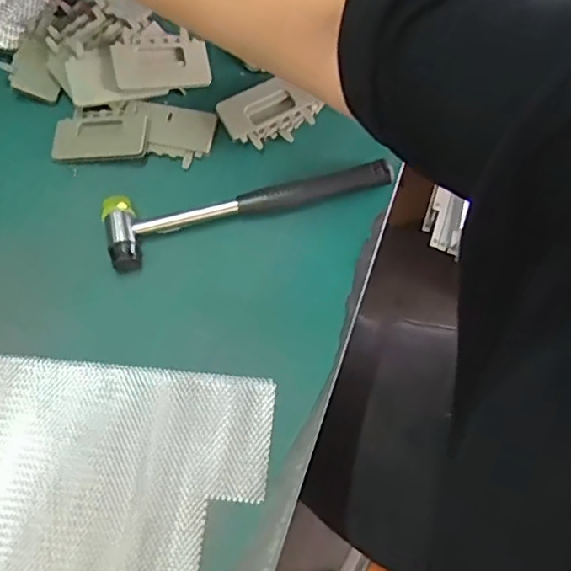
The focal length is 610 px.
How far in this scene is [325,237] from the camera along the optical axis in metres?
0.523

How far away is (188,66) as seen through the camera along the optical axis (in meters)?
0.560

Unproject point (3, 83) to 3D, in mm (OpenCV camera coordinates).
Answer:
(-261, -187, 566)

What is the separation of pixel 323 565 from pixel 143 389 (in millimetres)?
774

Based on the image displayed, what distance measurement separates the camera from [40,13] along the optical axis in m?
0.587

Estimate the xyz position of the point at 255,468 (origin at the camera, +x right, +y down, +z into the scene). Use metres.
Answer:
(-0.022, 0.136, 0.452)

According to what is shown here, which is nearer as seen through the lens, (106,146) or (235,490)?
(235,490)

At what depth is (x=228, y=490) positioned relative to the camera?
1.467 feet

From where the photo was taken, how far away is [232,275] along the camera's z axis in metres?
0.519

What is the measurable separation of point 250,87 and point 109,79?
124 mm

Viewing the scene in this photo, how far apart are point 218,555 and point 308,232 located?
262 millimetres

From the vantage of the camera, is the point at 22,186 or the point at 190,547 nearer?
the point at 190,547

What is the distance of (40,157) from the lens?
544mm

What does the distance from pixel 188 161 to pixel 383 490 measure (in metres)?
0.362

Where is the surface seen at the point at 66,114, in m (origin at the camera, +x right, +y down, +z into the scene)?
(-0.203, -0.158, 0.564)

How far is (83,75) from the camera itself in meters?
0.539

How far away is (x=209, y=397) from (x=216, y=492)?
6.9 centimetres

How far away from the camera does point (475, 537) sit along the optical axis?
0.557m

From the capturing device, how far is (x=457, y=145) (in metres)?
0.336

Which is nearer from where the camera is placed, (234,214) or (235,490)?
(235,490)

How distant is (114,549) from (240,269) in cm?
23.4
